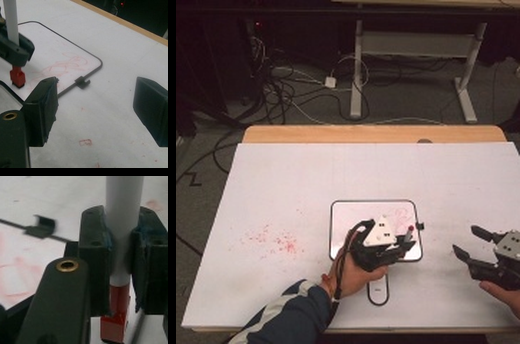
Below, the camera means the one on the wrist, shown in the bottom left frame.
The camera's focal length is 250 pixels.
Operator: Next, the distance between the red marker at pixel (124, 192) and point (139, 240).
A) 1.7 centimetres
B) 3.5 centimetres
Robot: A
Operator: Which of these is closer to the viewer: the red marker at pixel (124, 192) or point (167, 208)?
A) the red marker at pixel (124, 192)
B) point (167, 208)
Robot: A
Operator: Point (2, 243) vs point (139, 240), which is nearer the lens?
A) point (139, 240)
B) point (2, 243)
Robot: A
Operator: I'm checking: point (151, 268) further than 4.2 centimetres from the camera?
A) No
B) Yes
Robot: B
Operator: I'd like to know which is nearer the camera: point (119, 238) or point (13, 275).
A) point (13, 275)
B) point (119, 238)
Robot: B
